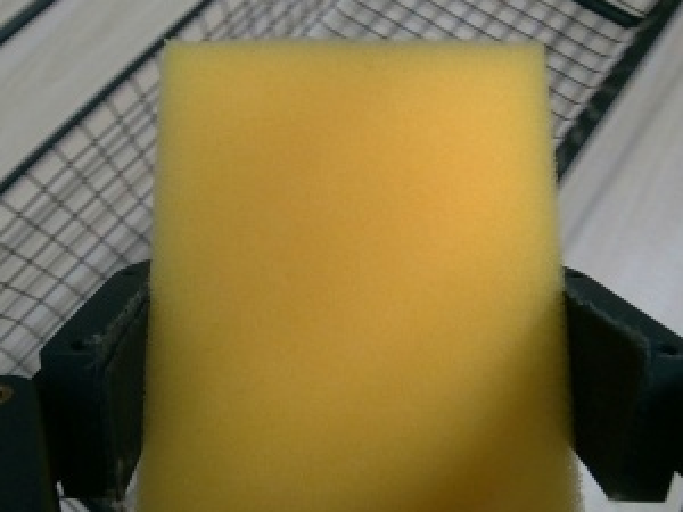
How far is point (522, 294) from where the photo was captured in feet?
0.267

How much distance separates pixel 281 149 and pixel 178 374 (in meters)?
0.040

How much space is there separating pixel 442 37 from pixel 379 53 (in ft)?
0.738

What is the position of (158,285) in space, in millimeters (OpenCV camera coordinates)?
(-30, 5, 78)

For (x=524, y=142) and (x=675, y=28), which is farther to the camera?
(x=675, y=28)

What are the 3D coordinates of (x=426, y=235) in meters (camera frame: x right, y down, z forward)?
(0.013, -0.003, 0.081)

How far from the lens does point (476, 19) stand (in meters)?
0.289

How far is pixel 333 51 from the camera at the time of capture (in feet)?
0.271

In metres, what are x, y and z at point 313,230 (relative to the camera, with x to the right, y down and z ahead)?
(-0.005, -0.004, 0.079)

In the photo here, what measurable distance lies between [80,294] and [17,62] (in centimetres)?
14.5

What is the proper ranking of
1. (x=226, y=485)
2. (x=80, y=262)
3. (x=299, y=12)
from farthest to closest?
1. (x=299, y=12)
2. (x=80, y=262)
3. (x=226, y=485)

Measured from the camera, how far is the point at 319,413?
76 mm

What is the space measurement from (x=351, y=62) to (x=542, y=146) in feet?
0.115

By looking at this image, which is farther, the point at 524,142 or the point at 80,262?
the point at 80,262

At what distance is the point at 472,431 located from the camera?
0.078 metres

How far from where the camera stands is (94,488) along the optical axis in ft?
0.215

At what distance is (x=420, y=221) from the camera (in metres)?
0.081

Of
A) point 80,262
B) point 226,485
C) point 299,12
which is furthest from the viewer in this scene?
point 299,12

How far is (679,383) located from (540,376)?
0.018 m

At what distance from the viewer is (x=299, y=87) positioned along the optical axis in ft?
0.267

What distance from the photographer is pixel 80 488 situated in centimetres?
6.6

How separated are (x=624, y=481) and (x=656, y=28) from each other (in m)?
0.275

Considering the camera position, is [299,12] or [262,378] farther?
[299,12]
